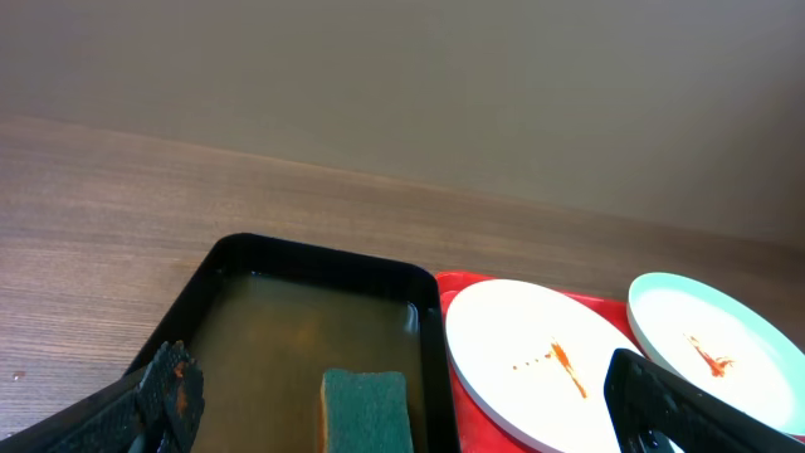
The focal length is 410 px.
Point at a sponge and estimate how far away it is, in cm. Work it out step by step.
Location: (365, 409)
Opposite edges: (323, 410), (406, 410)
Size in the image = 406 - 323 = 83 px
True size ~ 4.9 cm
Distance from the camera = focal length * true size / size in the image = 410 * 4.9 / 83 = 24.2 cm
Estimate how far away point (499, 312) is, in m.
0.385
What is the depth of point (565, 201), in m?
0.698
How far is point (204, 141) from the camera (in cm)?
56.9
